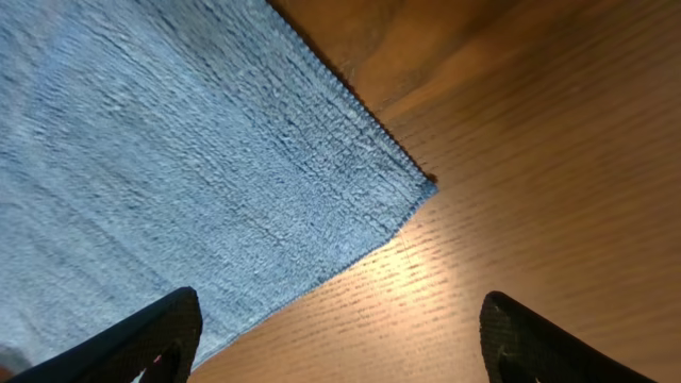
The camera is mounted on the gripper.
gripper to the blue cloth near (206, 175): go left or go right?
=> left
What's the image-vertical offset of the blue cloth from the gripper's line in the wrist camera?
=> Approximately 1.2cm up.
Can you tell how far the blue cloth is from the camera?
=> The depth is 15.7cm.
